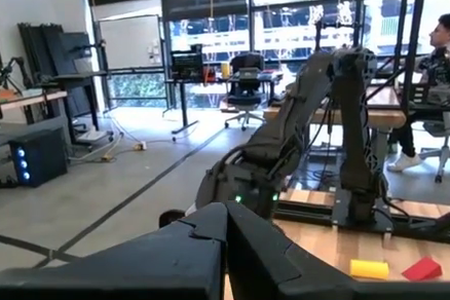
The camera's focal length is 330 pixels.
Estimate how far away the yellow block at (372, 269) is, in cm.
57.1
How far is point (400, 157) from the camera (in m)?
3.193
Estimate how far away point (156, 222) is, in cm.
247.8
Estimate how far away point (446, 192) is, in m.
2.636
